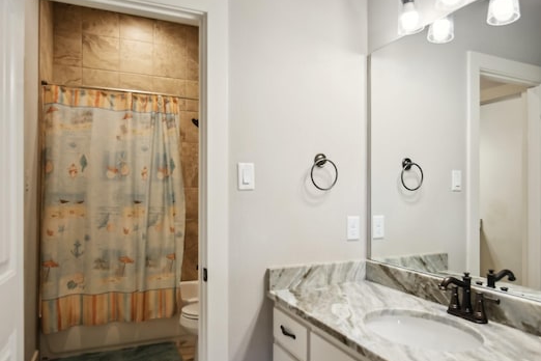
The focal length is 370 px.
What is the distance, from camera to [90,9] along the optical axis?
3125 millimetres

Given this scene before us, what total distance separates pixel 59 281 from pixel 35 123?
1.15 meters

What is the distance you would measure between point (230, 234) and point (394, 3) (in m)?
1.30

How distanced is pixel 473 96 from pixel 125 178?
245cm

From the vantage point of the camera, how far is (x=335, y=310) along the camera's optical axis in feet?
4.34

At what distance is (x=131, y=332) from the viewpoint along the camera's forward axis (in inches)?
116

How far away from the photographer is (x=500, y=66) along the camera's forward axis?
1310 millimetres

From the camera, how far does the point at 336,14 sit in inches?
71.6

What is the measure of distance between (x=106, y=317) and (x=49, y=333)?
1.27ft

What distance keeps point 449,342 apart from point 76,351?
2711mm

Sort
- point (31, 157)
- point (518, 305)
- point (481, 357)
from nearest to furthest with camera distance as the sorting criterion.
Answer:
point (481, 357), point (518, 305), point (31, 157)

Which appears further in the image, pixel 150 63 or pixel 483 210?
pixel 150 63

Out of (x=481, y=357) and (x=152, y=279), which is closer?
(x=481, y=357)

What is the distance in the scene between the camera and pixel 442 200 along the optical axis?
1.59 meters

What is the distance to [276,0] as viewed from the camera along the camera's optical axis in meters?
1.69

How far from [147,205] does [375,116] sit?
1.97 metres

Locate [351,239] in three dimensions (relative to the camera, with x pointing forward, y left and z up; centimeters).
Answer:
(180, -40, -29)

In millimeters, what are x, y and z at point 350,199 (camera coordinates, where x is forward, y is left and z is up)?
(1799, -392, -95)

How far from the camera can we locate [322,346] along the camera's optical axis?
121cm

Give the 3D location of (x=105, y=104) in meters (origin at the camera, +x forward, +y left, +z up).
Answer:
(2.90, 1.28, 0.59)

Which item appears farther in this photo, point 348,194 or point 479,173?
point 348,194

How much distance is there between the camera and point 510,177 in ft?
4.17

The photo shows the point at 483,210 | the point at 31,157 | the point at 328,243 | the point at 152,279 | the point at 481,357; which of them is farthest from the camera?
the point at 152,279
